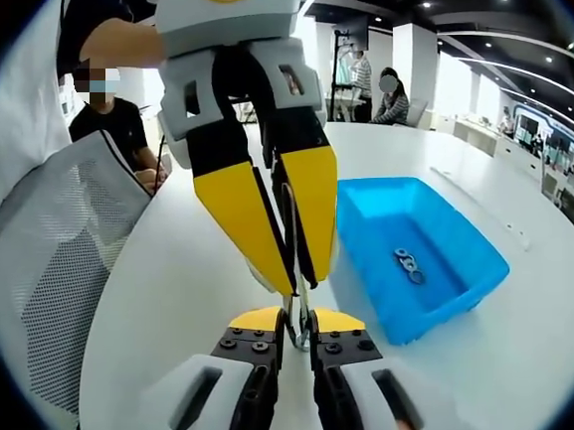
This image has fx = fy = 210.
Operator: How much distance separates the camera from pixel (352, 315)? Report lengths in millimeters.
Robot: Roughly 145 mm.
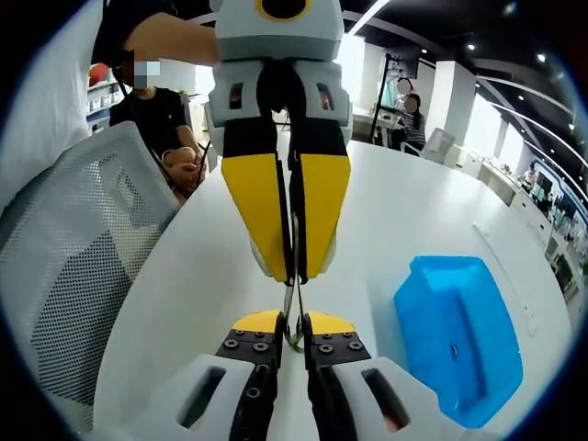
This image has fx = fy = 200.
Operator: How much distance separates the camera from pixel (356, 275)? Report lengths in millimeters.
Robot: Roughly 190 mm.
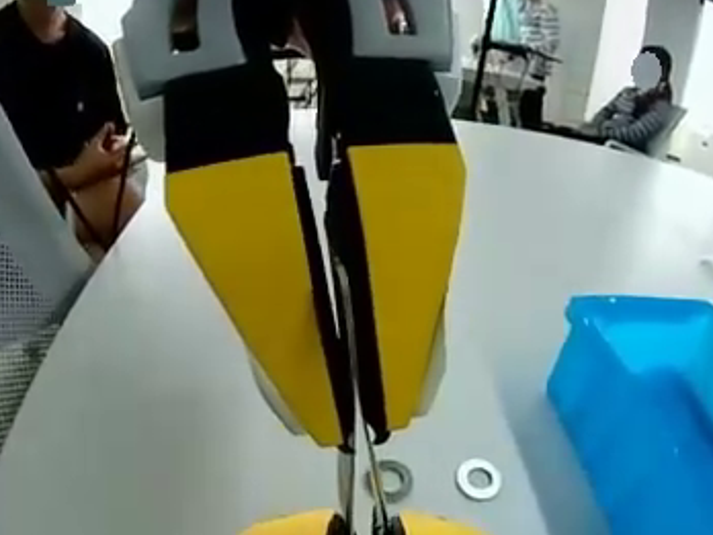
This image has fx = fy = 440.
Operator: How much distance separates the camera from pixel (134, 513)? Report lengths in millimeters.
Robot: Roughly 129 mm.
